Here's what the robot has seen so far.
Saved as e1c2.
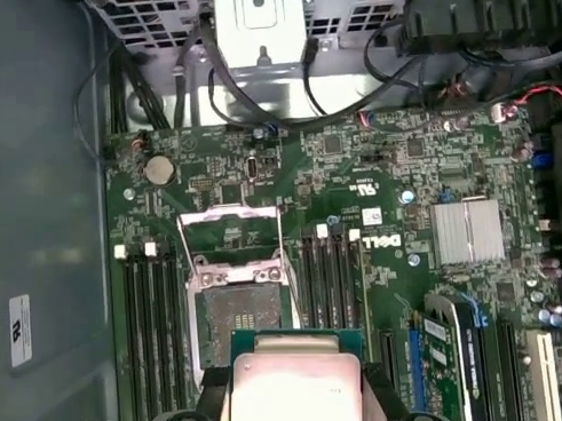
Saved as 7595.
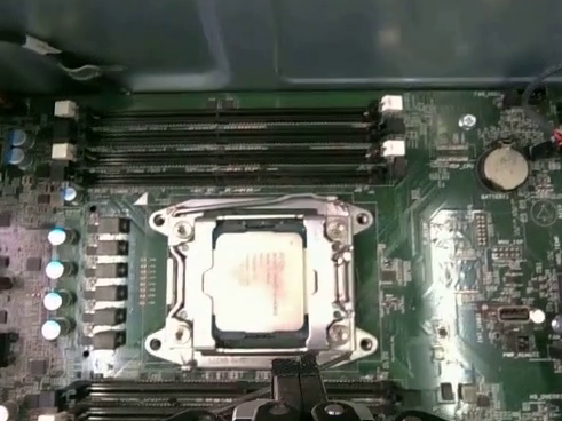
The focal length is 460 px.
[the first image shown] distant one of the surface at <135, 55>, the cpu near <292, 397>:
The surface at <135, 55>.
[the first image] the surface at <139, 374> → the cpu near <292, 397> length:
197 mm.
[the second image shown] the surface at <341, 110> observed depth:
214 mm.
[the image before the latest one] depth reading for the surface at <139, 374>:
309 mm.
